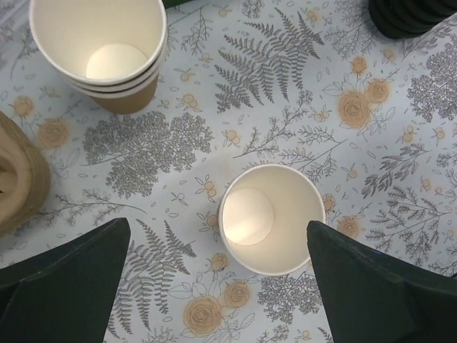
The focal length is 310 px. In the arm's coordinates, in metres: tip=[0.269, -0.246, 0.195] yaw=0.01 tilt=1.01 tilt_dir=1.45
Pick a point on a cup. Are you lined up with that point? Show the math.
Cup: at (268, 206)
Where the gripper would land if it went straight down: (187, 227)
Gap right in the picture ≈ 0.088 m
Gap up in the picture ≈ 0.022 m
Picture right, in the arm's axes = (cos(yaw), sin(yaw)) = (cos(0.01), sin(0.01)) = (1.000, 0.010)
Picture up, in the arm's axes = (-sin(yaw), cos(yaw)) = (-0.010, 1.000)
Move = gap right × picture right + gap up × picture up = 0.088 × (1.000, 0.010) + 0.022 × (-0.010, 1.000) = (0.088, 0.023) m
New position = tip + move = (0.269, -0.246) + (0.088, 0.023) = (0.357, -0.223) m
Distance to move = √(0.088² + 0.023²) = 0.091 m
Lined up (within 0.02 m)? 0.091 ≥ 0.02, so no
